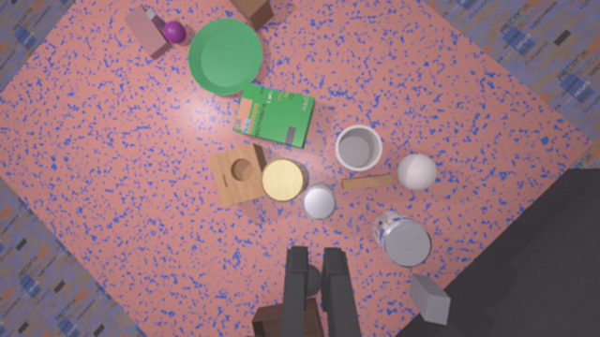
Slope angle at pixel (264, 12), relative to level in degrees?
90
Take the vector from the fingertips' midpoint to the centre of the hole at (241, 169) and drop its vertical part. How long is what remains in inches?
6.3
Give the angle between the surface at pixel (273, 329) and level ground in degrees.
0
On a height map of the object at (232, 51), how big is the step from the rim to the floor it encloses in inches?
0.6
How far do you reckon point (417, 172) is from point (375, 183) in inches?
2.8
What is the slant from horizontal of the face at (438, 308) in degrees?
0
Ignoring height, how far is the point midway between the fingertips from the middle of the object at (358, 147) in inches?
3.9
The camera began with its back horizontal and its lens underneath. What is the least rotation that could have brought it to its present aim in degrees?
6
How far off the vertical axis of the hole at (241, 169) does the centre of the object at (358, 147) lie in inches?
8.3
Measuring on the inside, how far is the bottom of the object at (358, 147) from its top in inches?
3.6
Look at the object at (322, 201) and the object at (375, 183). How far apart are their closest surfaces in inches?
0.7
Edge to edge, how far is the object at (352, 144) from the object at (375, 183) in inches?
0.6
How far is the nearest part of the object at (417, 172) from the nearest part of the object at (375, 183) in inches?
0.6
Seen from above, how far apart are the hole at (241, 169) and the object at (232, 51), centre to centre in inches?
9.4
